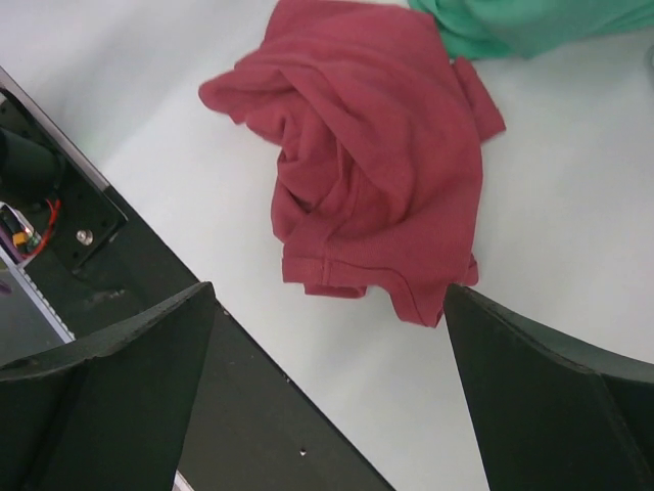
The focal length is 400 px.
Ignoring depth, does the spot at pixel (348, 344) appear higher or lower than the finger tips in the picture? The spot at pixel (348, 344) is lower in the picture.
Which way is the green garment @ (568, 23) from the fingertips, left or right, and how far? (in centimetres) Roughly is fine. It's 14 centimetres right.
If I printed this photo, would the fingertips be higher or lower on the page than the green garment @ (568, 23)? In the photo, the fingertips appear lower than the green garment @ (568, 23).
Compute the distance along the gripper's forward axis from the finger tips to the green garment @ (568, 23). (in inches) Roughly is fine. 7 inches in the pointing direction.
